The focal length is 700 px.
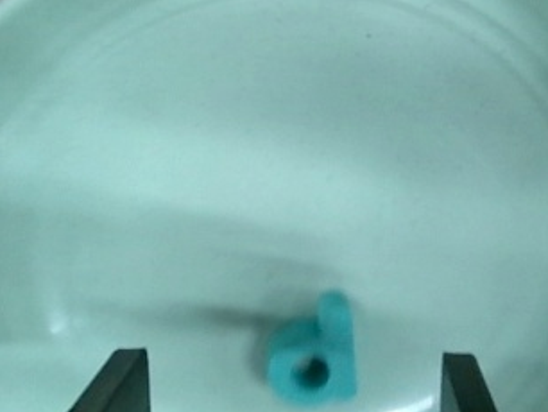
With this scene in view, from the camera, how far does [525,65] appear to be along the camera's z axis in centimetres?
15.7

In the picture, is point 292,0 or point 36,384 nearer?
point 292,0

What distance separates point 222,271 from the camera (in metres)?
0.188

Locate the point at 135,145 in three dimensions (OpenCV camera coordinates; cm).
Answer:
(-3.3, -1.5, 17.0)

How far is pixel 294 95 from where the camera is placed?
16.5 cm

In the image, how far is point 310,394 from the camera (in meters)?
0.196

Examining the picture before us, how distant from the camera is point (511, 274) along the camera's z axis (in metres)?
0.189

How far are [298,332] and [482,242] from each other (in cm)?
5.6

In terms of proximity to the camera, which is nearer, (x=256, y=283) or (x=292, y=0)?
(x=292, y=0)

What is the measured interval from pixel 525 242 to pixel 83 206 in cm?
11.5

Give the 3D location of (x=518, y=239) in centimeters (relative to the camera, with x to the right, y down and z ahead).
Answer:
(6.6, 0.9, 18.4)

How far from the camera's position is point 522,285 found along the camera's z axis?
0.625ft

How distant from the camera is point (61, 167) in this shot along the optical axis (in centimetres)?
17.0

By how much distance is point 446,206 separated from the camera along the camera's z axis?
0.180 meters

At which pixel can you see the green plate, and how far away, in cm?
(56, 95), 15.9 cm

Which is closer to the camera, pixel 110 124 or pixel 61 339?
pixel 110 124

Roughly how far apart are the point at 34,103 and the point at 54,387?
8.2cm

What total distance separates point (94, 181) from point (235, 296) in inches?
1.90
